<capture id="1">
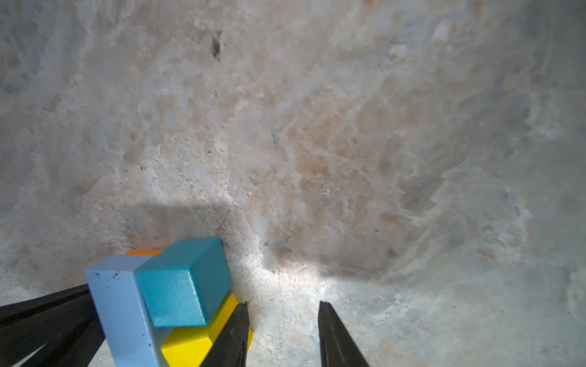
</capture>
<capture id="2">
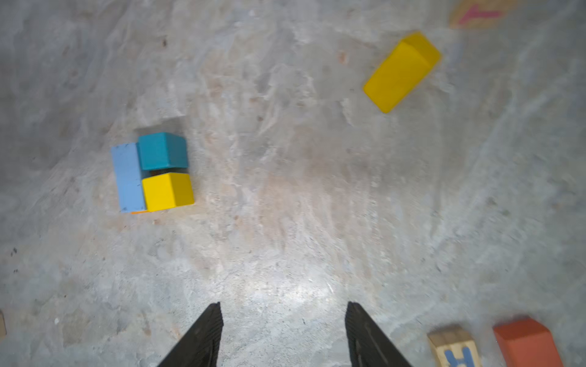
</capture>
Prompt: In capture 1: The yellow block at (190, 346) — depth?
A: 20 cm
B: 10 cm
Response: B

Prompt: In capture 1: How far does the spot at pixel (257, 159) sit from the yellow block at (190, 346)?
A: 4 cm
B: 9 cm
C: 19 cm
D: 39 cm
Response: B

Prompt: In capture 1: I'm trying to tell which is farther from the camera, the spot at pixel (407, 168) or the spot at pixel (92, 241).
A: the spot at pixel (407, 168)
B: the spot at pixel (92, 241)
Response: B

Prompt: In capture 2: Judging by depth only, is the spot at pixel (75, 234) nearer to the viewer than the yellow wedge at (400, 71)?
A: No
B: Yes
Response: A

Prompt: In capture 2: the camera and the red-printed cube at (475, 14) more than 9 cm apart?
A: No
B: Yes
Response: B

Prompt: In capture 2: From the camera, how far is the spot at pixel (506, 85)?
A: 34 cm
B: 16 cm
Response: B

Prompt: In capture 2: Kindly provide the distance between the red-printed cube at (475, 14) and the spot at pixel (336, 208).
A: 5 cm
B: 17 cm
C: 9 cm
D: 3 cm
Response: B

